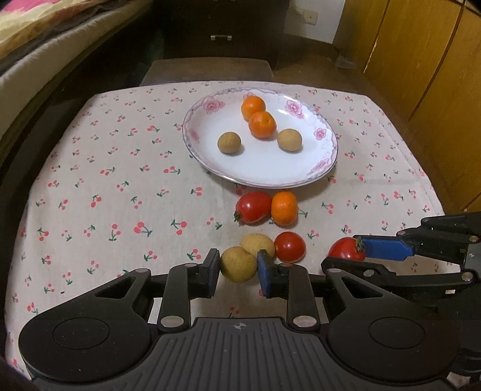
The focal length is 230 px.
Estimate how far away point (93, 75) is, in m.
0.34
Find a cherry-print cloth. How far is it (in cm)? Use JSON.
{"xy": [105, 186], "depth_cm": 22.1}
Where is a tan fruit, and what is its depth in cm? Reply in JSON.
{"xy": [238, 264], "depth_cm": 14.5}
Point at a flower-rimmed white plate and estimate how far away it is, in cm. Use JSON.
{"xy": [258, 168], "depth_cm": 25.0}
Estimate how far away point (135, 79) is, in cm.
58.6
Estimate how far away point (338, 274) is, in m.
0.09
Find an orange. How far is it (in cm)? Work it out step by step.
Position in the image: (284, 208)
Edges: (284, 191), (284, 226)
Apparent size = 226 - 191 = 35 px
True size ≈ 3.3 cm
Distance = focal length * true size / apparent size = 230 * 3.3 / 35 = 21.7 cm
